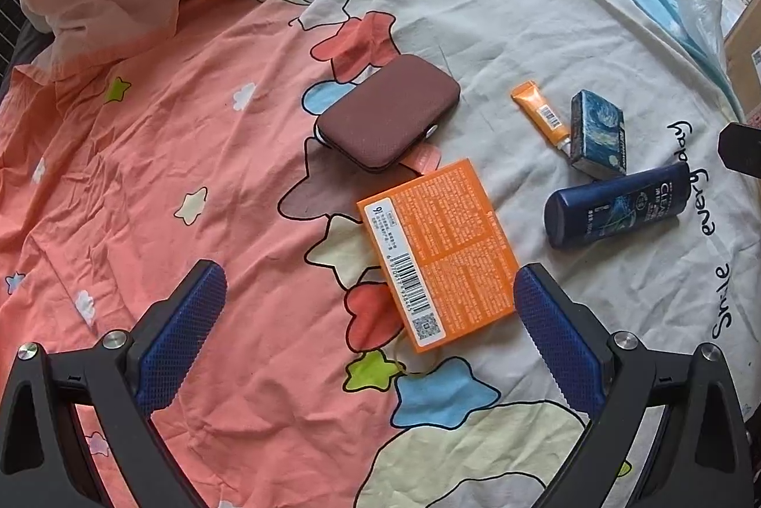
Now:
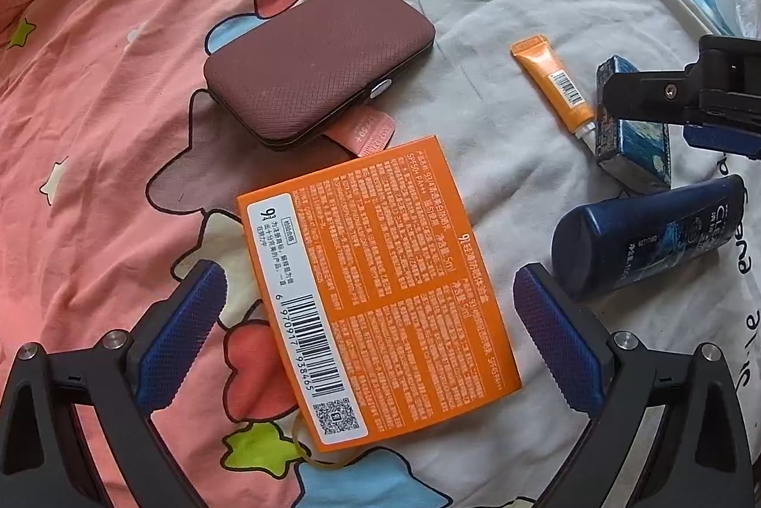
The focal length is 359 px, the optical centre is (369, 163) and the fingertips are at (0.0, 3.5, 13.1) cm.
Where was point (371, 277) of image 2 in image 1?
[440, 239]
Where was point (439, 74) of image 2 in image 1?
[465, 117]
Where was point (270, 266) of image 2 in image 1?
[382, 239]
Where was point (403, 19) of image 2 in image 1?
[440, 82]
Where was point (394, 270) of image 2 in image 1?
[452, 234]
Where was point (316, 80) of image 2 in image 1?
[394, 129]
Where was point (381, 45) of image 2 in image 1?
[429, 102]
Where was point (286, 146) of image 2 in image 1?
[381, 170]
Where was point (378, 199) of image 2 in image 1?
[439, 196]
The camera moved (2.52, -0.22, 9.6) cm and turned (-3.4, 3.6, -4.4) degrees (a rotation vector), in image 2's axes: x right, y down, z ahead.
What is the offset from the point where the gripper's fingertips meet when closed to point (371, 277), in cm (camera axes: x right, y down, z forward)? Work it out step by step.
In image 1: (440, 239)
Lens distortion: small
With the camera's turn undone = (440, 239) rotated by (3.4, -3.6, 4.4) degrees = (411, 221)
Disparity in y = 221 - 277 = -56 px
Pixels from centre = 221 - 163 = 58 px
Depth = (focal length * move down - pixels from centre * move ahead) / disparity = (359 * (-0.22) - 58 * 9.6) / (-56) = (-78.98 - 556.8) / (-56) = -635.78 / (-56) = 11.4 cm
Right of the camera = (x - centre x) * depth / focal length = (371 - 369) * 11.4 / 359 = 0.1 cm
Down from the camera = (y - centre y) * depth / focal length = (277 - 163) * 11.4 / 359 = 3.6 cm
From the fingertips = (right, down, depth) - fingertips = (0.1, 3.6, 11.4) - (0.0, 3.5, 13.1) = (0.1, 0.1, -1.7) cm
Would closing now pinch that exact spot? yes
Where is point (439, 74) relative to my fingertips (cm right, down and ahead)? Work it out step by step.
In image 1: (465, 117)
Lens distortion: small
With the camera's turn undone = (465, 117) rotated by (3.4, -3.6, 4.4) degrees = (446, 103)
Disparity in y = 103 - 74 = 29 px
Pixels from centre = 103 - 163 = -60 px
Depth = (focal length * move down - pixels from centre * move ahead) / disparity = (359 * (-0.22) - (-60) * 9.6) / 29 = (-78.98 - (-576)) / 29 = 497.02 / 29 = 17.1 cm
Right of the camera ~ 3.5 cm
Down from the camera ~ -4.4 cm
From the fingertips = (right, down, depth) - fingertips = (3.5, -4.4, 17.1) - (0.0, 3.5, 13.1) = (3.5, -7.9, 4.0) cm
Would closing now pinch that exact spot? no
